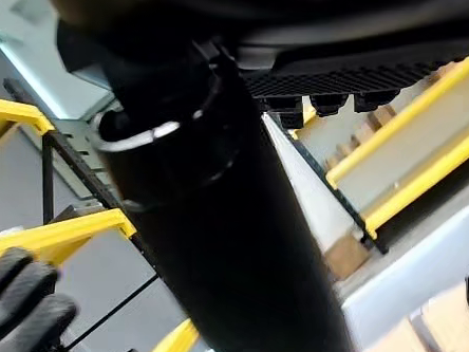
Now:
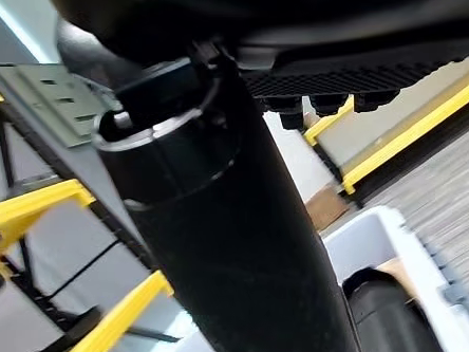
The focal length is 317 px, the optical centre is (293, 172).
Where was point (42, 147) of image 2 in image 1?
[88, 176]
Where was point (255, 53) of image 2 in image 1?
on the gripper
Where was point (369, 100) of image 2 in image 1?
on the gripper
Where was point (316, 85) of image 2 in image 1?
on the gripper
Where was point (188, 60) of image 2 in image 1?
on the gripper
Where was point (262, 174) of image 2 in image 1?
on the gripper
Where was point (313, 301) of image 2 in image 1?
on the gripper
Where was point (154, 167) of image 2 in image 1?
on the gripper
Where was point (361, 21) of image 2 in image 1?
on the gripper
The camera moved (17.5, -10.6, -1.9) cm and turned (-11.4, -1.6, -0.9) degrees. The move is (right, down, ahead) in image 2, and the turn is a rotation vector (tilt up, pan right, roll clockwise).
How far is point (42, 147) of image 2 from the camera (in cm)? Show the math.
Same point in image 1: (88, 176)
Lens distortion: small
Corrected for the turn = (88, 176) rotated by (11.4, 1.6, 0.9) degrees = (97, 110)
Parallax in x = 97 − 42 = 55 px
Pixels from centre = 97 − 293 = -196 px
Depth = (focal length × move right − pixels from centre × move ahead) ÷ parallax = (317 × 17.5 − (-196) × (-1.9)) ÷ 55 = (5547.5 − 372.4) ÷ 55 = 5175.1 ÷ 55 = 94.1 cm
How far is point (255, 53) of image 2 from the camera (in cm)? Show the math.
Same point in image 1: it moves with the camera, so can't triangulate
Estimated depth ≈ 6.3 cm
